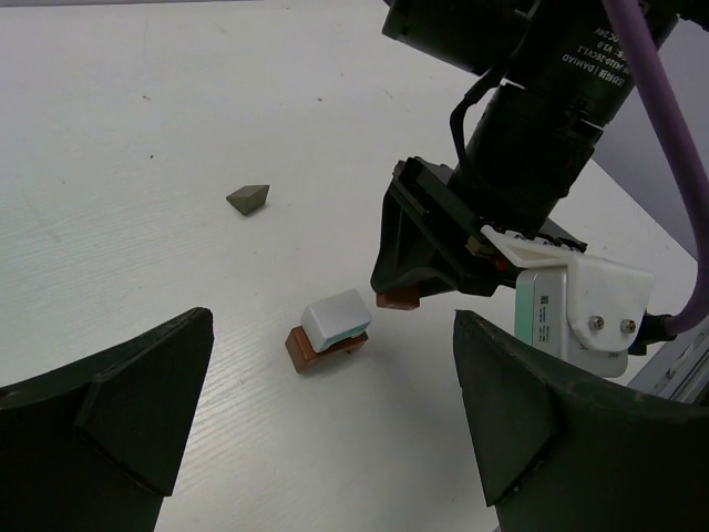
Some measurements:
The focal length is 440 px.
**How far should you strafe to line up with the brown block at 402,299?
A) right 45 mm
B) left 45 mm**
A

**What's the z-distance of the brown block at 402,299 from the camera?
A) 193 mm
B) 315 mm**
B

